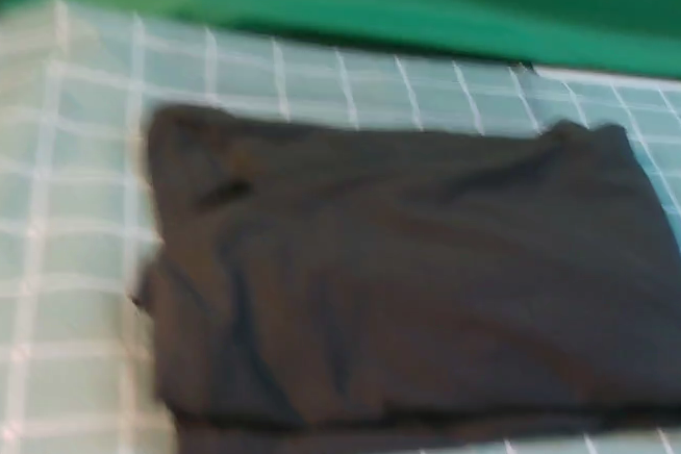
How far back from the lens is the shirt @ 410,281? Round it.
51 centimeters
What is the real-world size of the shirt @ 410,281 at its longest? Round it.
33 centimeters
